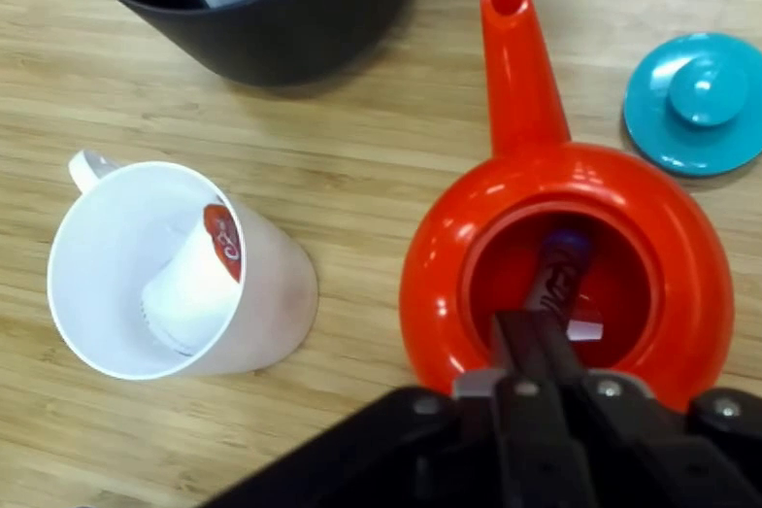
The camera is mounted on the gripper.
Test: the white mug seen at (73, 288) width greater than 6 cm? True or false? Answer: True
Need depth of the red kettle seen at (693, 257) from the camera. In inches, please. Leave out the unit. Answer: 7.8
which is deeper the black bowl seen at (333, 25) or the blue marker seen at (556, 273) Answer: black bowl
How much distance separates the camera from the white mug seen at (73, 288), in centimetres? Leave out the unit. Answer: 24.6
